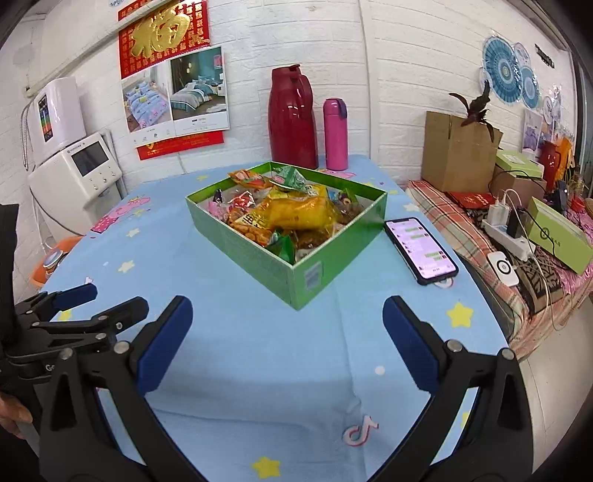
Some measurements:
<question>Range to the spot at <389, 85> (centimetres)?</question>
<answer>55.9 centimetres</answer>
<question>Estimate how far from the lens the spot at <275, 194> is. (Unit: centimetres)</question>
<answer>34.5 centimetres</answer>
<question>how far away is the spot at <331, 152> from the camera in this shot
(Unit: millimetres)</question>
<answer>578 millimetres</answer>
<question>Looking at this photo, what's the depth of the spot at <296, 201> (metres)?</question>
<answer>0.287 metres</answer>
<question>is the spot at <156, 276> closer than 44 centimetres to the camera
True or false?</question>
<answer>true</answer>
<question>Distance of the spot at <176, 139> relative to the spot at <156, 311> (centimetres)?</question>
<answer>62.3 centimetres</answer>
